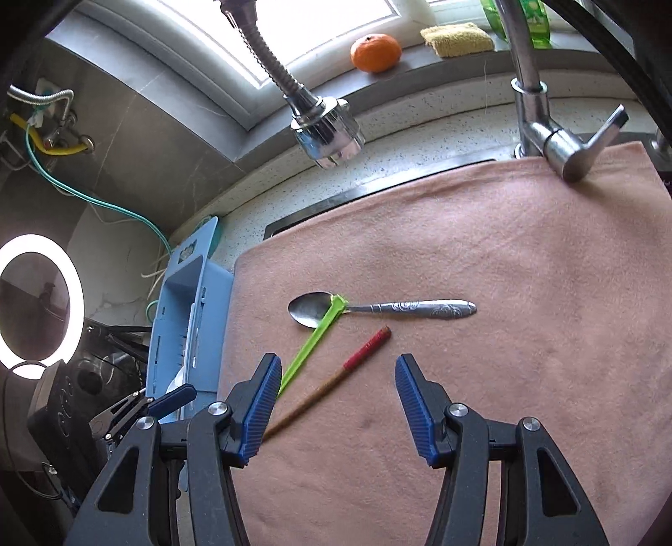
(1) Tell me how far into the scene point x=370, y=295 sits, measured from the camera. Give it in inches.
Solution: Depth: 8.6 in.
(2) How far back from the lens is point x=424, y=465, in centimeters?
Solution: Looks like 14.5 cm.
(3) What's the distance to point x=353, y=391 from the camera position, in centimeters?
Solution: Roughly 19.8 cm from the viewpoint.
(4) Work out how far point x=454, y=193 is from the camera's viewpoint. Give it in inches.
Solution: 8.0 in.
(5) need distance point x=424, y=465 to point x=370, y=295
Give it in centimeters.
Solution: Straight line: 14.5 cm.
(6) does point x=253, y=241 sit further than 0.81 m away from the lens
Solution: Nope
